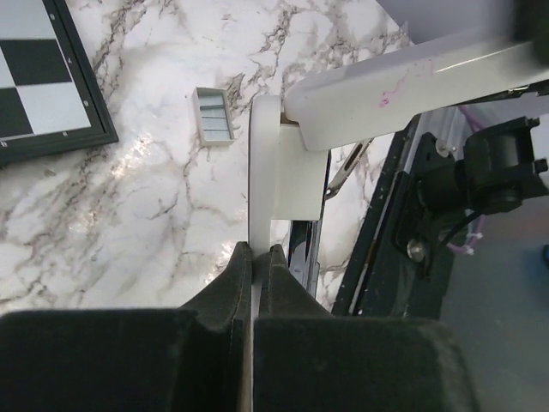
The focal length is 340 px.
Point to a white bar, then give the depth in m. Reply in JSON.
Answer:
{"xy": [413, 81], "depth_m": 0.101}

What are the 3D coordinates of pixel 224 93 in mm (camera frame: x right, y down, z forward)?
(-51, -113, 325)

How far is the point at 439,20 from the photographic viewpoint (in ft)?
1.815

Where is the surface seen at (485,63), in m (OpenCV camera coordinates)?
(0.061, -0.043, 0.097)

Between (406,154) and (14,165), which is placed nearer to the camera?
(14,165)

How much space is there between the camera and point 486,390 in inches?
17.05

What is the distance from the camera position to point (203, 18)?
1.134 ft

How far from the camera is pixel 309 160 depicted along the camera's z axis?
117mm

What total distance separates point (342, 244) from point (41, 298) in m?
0.276

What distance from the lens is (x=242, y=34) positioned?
0.367m

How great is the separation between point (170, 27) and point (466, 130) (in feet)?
1.600

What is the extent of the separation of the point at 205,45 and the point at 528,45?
30.8 cm

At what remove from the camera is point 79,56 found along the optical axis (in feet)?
0.828

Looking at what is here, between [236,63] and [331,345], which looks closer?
[331,345]

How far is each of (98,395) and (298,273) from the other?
4.68 inches

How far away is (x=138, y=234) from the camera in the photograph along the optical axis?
10.50 inches

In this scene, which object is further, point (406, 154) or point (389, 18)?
point (389, 18)

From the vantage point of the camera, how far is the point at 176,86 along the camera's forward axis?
1.024ft
